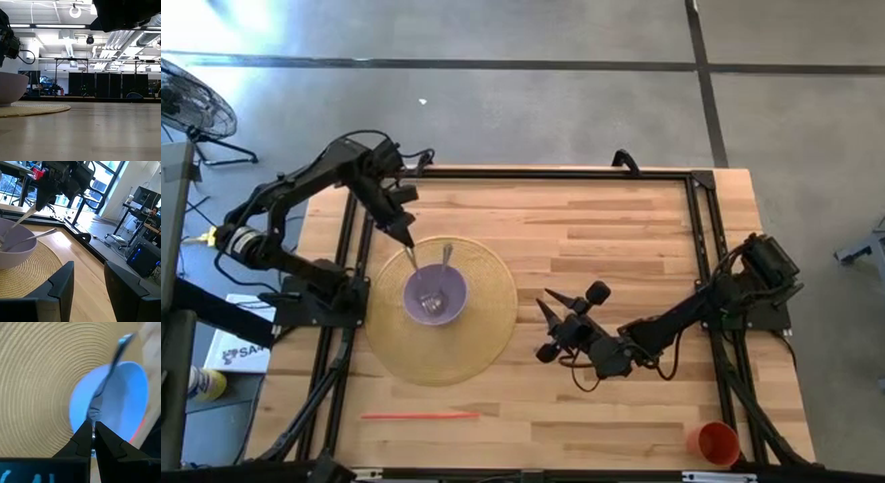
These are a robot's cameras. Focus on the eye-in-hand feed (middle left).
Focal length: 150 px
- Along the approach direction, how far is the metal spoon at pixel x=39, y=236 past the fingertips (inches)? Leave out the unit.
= 9.3
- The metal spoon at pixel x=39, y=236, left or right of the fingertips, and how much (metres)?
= left by 0.102
